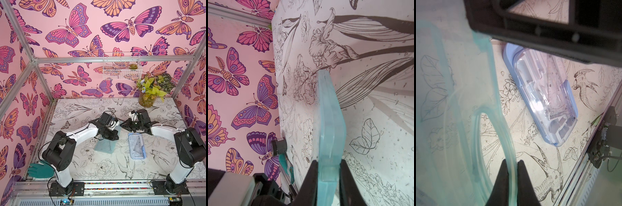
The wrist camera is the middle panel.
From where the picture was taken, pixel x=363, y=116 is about 0.164 m away.
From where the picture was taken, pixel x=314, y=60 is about 0.275 m away.
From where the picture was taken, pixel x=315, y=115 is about 0.296 m away.
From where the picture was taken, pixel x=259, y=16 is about 0.621 m away.
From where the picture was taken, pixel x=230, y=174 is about 0.101 m away.
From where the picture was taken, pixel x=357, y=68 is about 0.165 m away.
